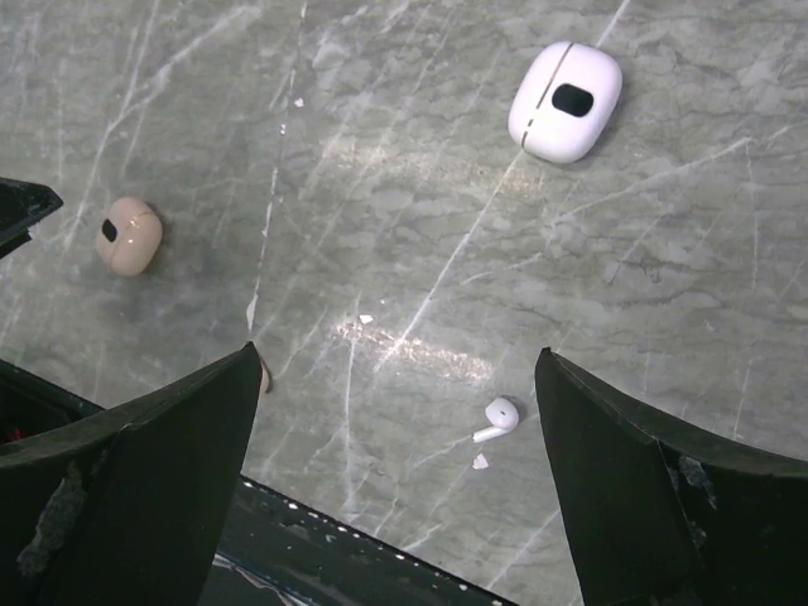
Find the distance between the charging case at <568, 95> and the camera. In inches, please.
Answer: 9.0 in
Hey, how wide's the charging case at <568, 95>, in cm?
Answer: 4.5 cm
